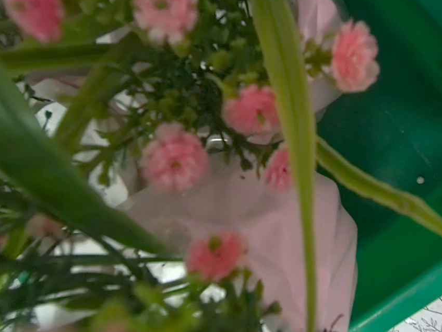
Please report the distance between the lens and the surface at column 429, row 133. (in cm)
16.4
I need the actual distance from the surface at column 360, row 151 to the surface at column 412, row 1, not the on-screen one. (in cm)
8.5
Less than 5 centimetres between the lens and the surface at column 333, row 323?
no
